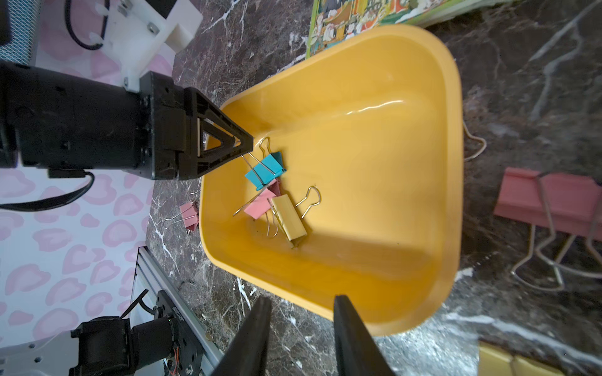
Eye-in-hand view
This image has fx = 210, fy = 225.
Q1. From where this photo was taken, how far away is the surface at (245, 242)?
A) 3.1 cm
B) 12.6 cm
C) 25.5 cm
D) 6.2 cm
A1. C)

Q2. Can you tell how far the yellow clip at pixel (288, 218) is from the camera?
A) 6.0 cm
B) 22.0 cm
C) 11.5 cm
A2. B)

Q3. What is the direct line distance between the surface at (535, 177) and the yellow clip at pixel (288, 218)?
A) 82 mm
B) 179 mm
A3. B)

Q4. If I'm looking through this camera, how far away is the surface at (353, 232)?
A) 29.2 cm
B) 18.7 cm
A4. B)

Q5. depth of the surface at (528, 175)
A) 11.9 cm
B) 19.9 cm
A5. A)

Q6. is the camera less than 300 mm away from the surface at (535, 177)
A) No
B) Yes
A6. B)

